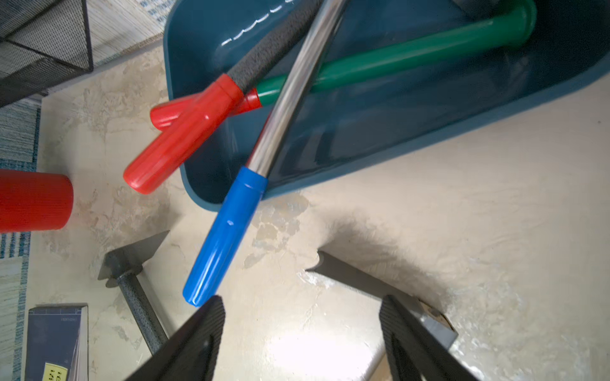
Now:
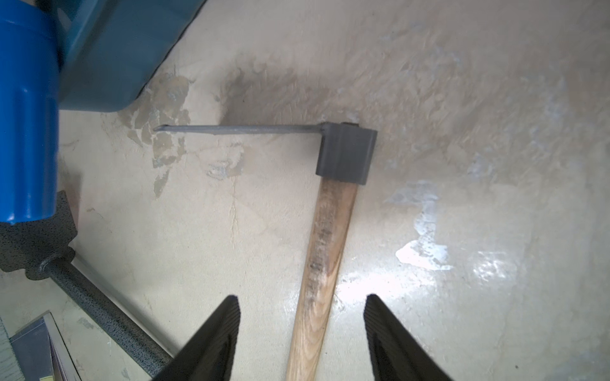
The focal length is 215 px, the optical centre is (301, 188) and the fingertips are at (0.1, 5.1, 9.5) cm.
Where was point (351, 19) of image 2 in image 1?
[451, 234]
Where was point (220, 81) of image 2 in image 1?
[335, 217]
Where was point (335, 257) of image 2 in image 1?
out of view
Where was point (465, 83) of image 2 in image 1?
[522, 318]
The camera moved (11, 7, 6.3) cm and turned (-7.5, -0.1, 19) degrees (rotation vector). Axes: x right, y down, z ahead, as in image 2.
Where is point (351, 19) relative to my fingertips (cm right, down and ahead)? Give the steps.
Match in image 1: (451, 234)
Lens distortion: small, but non-square pixels can throw off triangulation
Estimated depth ≈ 14.1 cm
Right of the camera ≈ 3.3 cm
Down from the camera ≈ -10.4 cm
From the fingertips = (right, down, depth) - fingertips = (3.3, -10.4, 14.1) - (0.1, 5.1, 9.5) = (3.2, -15.5, 4.6) cm
Between the fingers? no
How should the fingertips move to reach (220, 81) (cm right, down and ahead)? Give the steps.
Match in image 1: (335, 217)
Lens distortion: small
With the camera's turn undone = (335, 217) rotated by (7.5, 0.1, -19) degrees = (338, 177)
Shift in x = 338 - 220 = 118 px
Pixels from centre = 338 - 301 = 37 px
Depth = (focal length × move right - pixels from centre × move ahead) / shift = (215 × 11 - 37 × 6.3) / 118 = (2365 - 233.1) / 118 = 2131.9 / 118 = 18.1 cm
Right of the camera ≈ -6.9 cm
Down from the camera ≈ -8.4 cm
From the fingertips = (right, down, depth) - fingertips = (-6.9, -8.4, 18.1) - (0.1, 5.1, 9.5) = (-7.0, -13.5, 8.6) cm
Between the fingers? no
